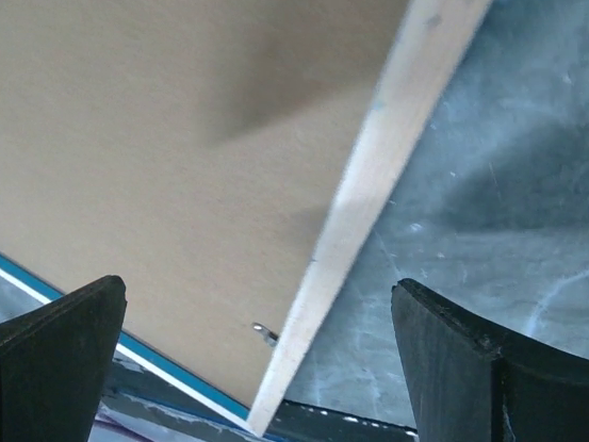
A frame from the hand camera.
Question: Quick one: pixel (510, 61) nearer the lens than pixel (68, 5)?
Answer: Yes.

Question: Of pixel (363, 15) and pixel (358, 201), which is a longer way from the camera?
Answer: pixel (358, 201)

Question: how far is pixel (469, 138) from pixel (363, 15) in real life
Answer in m.
Answer: 0.045

Question: Are the camera and pixel (469, 138) separated by more than 0.08 meters?
Answer: Yes.

Question: How far apart, point to point, are pixel (68, 5) and pixel (510, 61) (m)?
Answer: 0.151

Question: Depth of pixel (162, 92) from the viewer (m)?
Answer: 0.173

Question: Pixel (533, 192) — depth (m)?
Answer: 0.134

